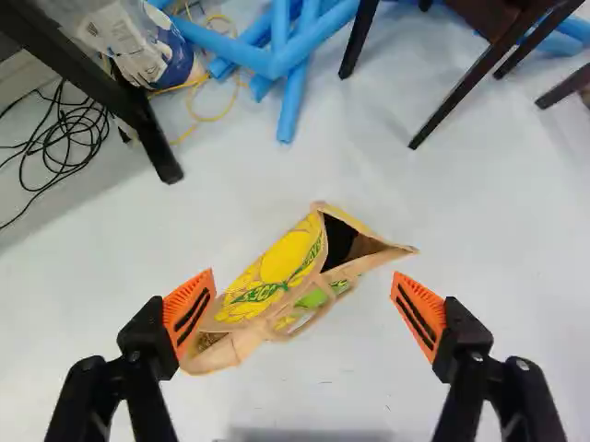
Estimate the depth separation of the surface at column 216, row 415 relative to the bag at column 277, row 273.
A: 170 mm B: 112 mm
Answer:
B
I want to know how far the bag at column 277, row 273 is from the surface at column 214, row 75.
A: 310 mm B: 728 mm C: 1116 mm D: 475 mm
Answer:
B
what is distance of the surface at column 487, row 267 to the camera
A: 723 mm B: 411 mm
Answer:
A
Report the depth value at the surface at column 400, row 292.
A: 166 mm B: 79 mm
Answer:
A
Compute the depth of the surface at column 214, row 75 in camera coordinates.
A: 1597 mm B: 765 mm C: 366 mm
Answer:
B
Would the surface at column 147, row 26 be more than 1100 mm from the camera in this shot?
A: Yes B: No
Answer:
B
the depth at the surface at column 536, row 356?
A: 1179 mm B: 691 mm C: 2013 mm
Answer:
B
